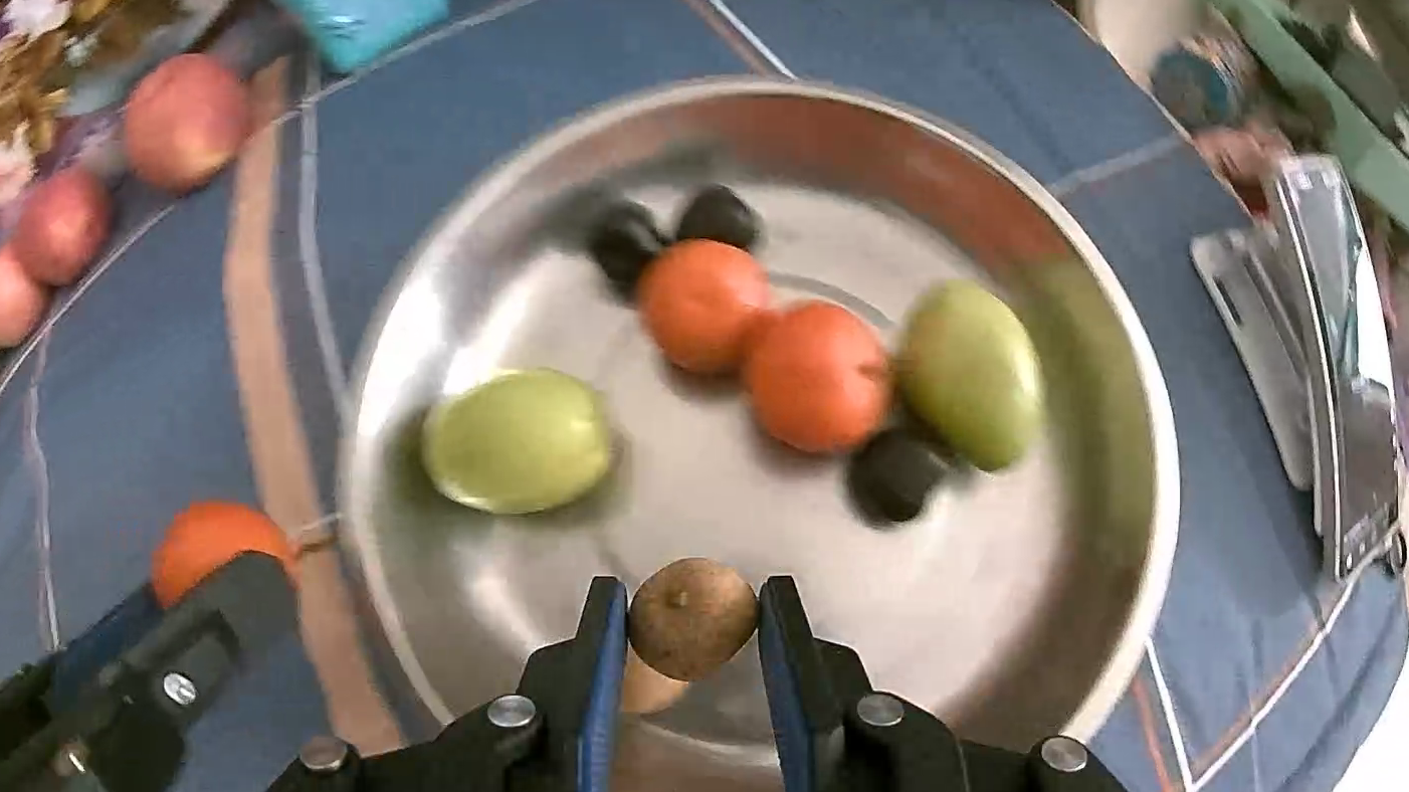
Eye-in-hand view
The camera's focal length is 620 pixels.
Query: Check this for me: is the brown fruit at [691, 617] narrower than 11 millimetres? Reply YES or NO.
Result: NO
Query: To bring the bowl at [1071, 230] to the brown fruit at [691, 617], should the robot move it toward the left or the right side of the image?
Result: left
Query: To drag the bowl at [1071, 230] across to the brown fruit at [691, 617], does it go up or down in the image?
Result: down
